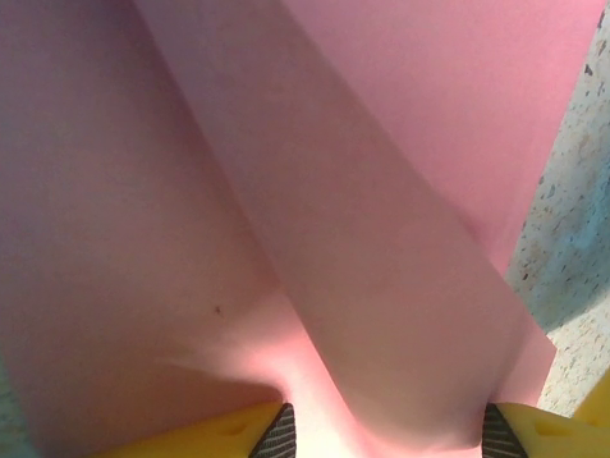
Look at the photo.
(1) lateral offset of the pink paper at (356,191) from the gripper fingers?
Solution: Left by 0.5 centimetres.
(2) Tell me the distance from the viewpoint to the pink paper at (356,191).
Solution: About 7.4 centimetres.
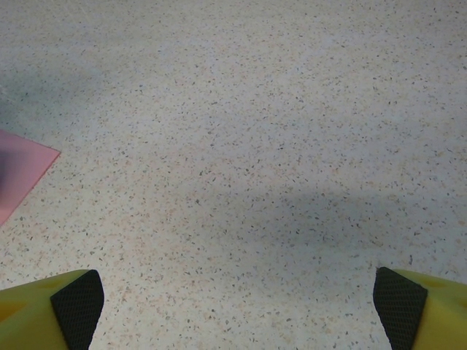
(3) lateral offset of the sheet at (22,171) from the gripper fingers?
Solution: Left by 24.7 centimetres.
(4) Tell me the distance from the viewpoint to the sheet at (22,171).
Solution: About 32.6 centimetres.
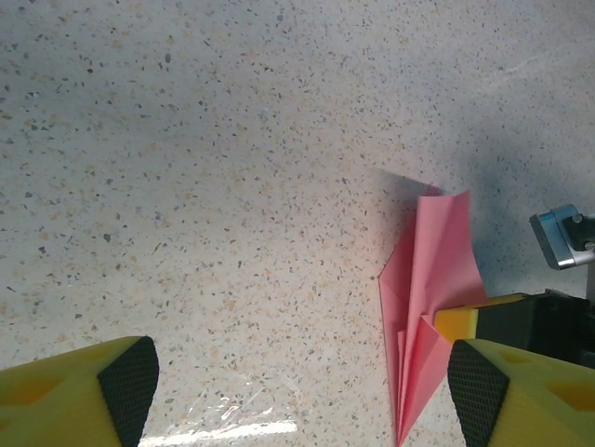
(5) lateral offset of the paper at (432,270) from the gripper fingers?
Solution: Right by 10.0 centimetres.
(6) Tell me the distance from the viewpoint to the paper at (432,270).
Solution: About 27.8 centimetres.
